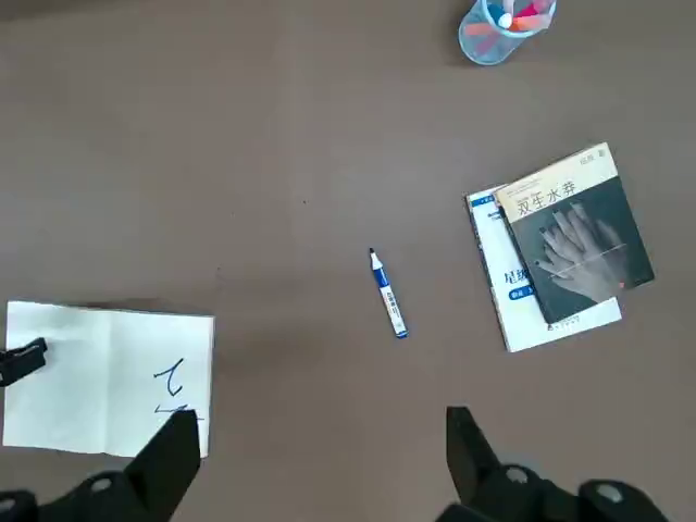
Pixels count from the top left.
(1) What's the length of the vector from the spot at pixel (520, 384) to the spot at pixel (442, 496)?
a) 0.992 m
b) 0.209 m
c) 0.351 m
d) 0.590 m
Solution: b) 0.209 m
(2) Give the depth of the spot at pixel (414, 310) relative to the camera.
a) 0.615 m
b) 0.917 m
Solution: a) 0.615 m
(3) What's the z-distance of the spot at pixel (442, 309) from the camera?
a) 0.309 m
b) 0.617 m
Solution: b) 0.617 m
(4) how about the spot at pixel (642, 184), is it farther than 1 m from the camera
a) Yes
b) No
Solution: b) No
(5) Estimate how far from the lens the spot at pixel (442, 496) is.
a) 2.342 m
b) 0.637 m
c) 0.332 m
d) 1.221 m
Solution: b) 0.637 m
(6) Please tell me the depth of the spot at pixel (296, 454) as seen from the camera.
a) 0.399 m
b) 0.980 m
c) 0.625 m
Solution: c) 0.625 m
